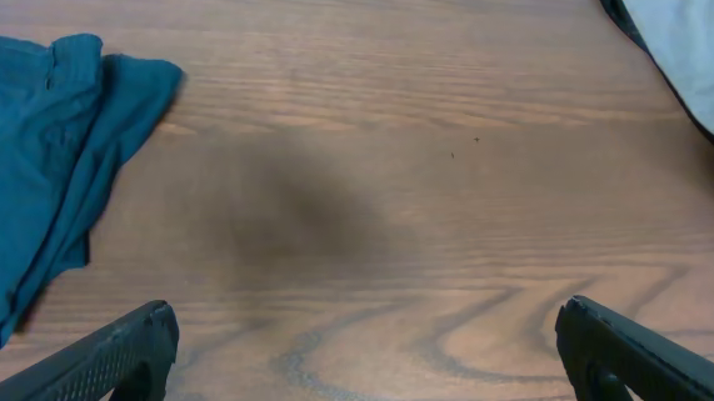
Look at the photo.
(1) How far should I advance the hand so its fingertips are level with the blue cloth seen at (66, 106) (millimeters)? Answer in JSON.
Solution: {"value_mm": 240}
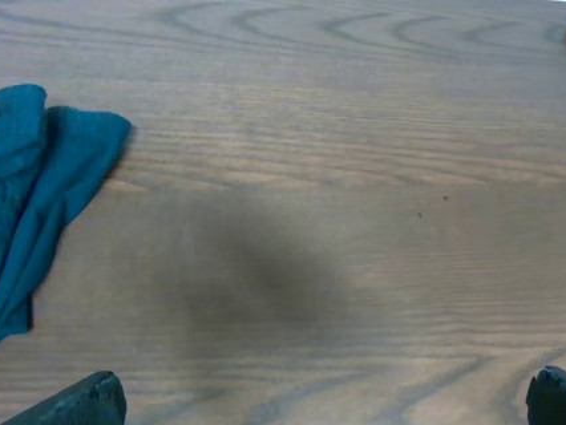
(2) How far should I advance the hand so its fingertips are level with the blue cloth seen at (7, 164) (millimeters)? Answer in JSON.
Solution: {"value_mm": 238}
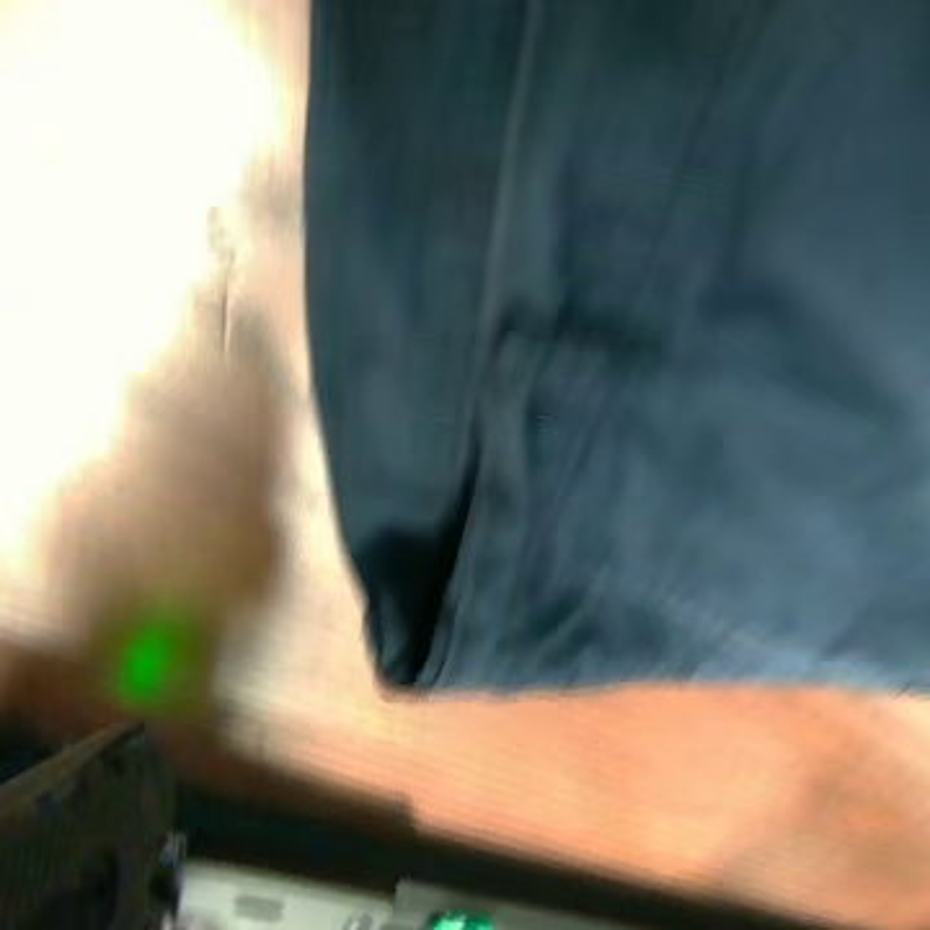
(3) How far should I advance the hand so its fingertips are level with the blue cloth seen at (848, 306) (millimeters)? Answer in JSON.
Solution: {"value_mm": 125}
